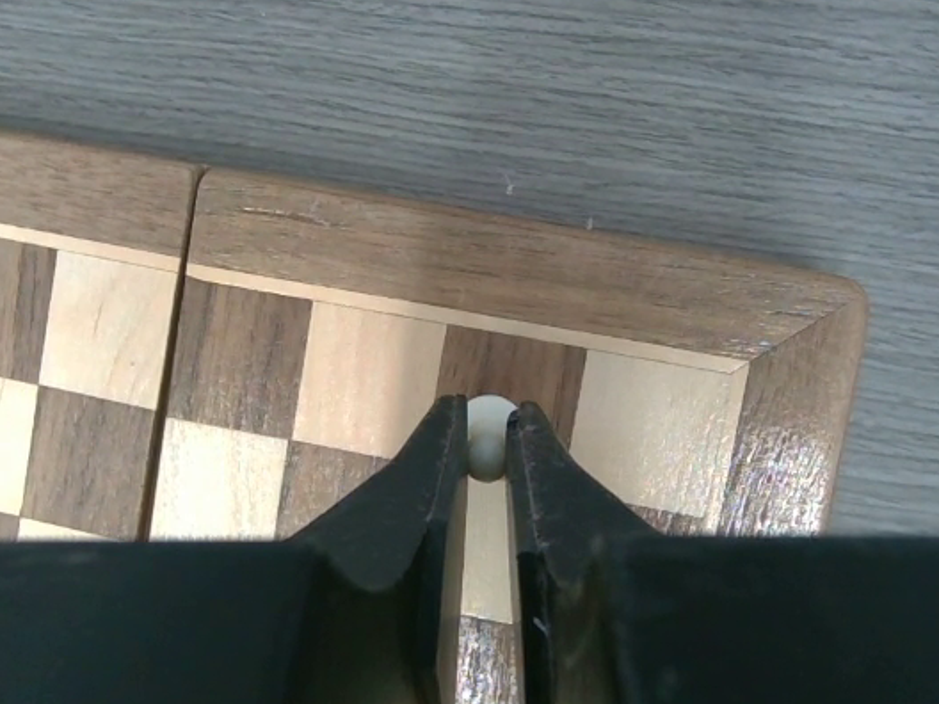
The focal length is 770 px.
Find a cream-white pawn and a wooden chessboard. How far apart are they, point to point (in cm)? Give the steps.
Cream-white pawn: pixel (489, 408), depth ≈ 15.0 cm
Wooden chessboard: pixel (354, 304), depth ≈ 16.4 cm
Difference across the image ≈ 3.5 cm
Depth difference = 16.4 - 15.0 = 1.4 cm
Total distance = sqrt(difference across the image^2 + depth difference^2) = sqrt(3.5^2 + 1.4^2) = 3.8 cm
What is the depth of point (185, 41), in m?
0.190
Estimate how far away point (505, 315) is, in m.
0.161
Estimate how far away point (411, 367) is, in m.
0.164
